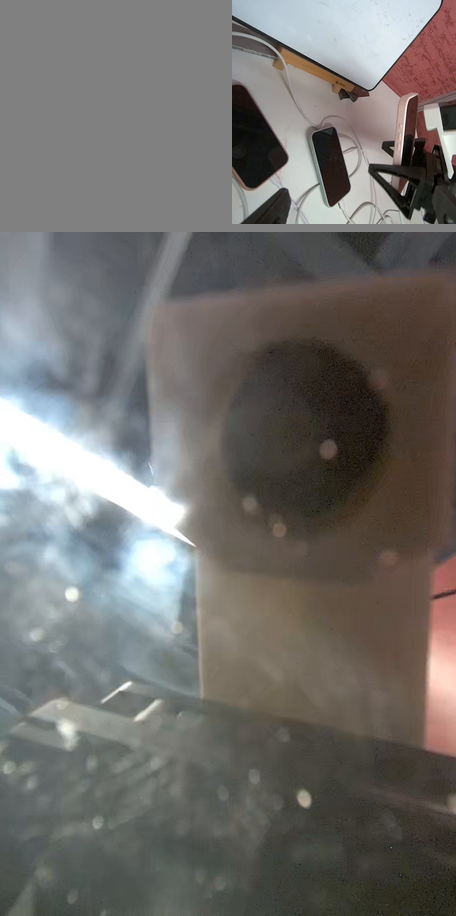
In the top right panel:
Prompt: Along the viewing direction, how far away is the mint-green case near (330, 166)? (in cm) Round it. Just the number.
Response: 34

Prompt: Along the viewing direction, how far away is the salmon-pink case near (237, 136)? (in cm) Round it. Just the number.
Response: 25

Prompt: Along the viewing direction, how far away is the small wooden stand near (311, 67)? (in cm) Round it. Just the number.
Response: 33

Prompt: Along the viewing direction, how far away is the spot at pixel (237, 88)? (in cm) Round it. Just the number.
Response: 26

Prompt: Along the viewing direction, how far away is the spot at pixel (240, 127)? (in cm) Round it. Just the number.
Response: 25

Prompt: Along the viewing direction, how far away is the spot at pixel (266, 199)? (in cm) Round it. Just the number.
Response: 25

